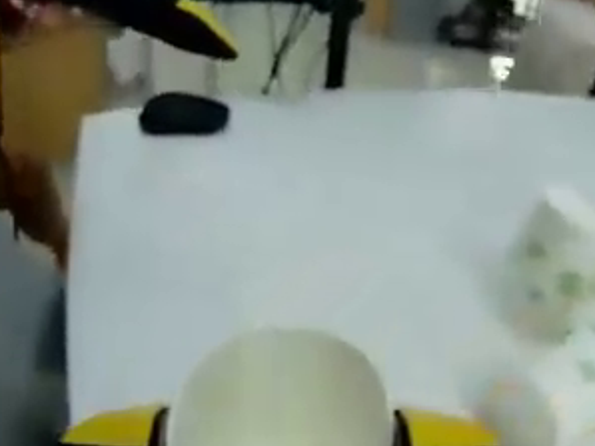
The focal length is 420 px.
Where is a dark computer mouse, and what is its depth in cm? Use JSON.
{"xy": [176, 113], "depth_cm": 42.4}
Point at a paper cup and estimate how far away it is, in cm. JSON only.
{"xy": [554, 267], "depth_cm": 20.4}
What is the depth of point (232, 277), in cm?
26.2
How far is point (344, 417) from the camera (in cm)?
10.7
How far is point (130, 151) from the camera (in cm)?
39.4
